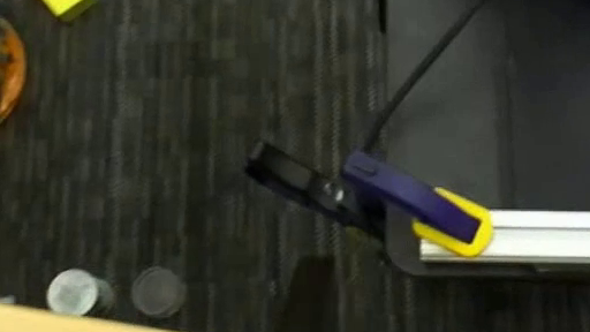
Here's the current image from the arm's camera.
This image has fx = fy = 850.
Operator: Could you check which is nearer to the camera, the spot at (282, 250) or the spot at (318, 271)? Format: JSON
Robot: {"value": "spot at (318, 271)"}
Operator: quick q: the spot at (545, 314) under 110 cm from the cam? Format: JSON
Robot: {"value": false}
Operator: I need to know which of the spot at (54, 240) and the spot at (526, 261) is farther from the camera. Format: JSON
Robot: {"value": "spot at (54, 240)"}
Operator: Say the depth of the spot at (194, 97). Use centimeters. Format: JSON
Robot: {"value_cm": 163}
